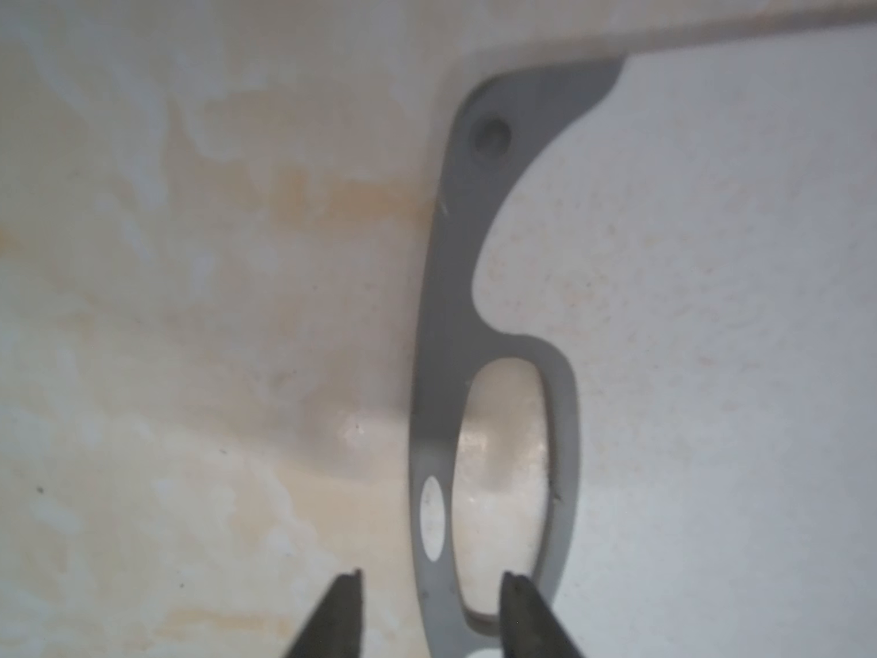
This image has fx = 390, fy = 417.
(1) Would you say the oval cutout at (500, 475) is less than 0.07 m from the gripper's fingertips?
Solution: yes
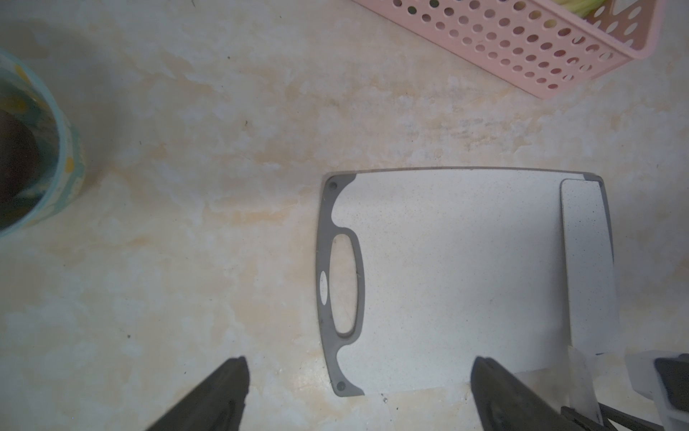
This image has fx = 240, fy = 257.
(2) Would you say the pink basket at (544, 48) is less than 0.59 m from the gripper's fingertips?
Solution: yes
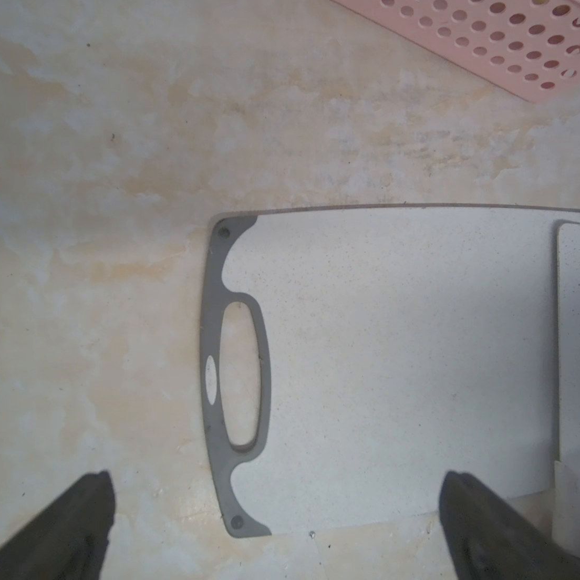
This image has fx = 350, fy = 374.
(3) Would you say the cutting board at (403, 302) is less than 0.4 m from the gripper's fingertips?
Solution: yes
